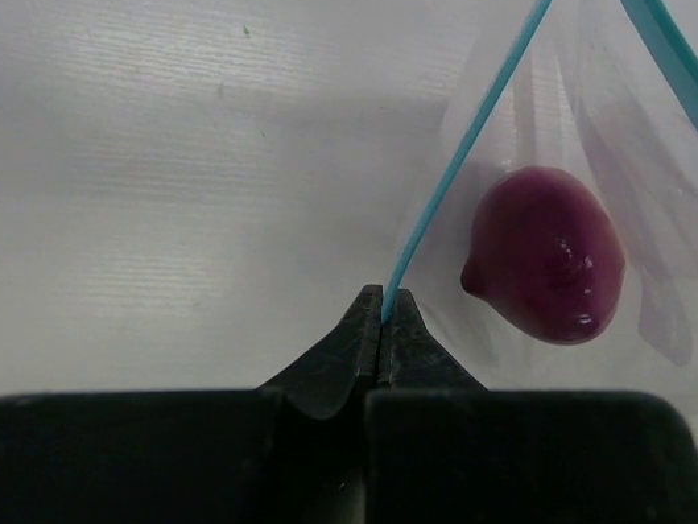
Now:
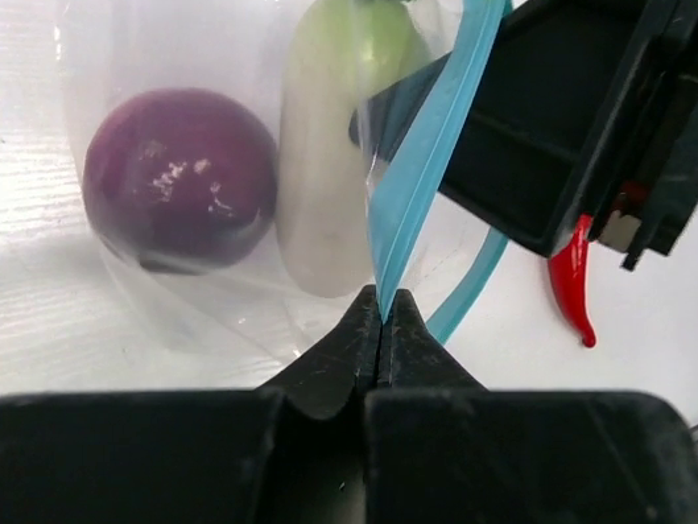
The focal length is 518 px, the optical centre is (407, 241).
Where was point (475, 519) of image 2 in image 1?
on the gripper
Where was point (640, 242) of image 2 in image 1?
moved
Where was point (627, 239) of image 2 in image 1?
moved
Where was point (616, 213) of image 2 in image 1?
out of view
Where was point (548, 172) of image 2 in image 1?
out of view
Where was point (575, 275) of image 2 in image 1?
out of view
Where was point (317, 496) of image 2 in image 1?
on the gripper
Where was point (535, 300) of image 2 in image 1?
out of view
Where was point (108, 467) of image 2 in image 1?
on the gripper
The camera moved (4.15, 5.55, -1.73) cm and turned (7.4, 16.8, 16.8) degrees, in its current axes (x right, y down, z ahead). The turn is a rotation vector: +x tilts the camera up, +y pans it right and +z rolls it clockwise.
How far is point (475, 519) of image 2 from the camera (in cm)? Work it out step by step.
Same point in image 1: it moves with the camera, so can't triangulate
Depth ≈ 3.0 cm
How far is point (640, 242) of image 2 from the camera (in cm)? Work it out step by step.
Same point in image 1: it moved, so can't triangulate
Depth ≈ 12.0 cm
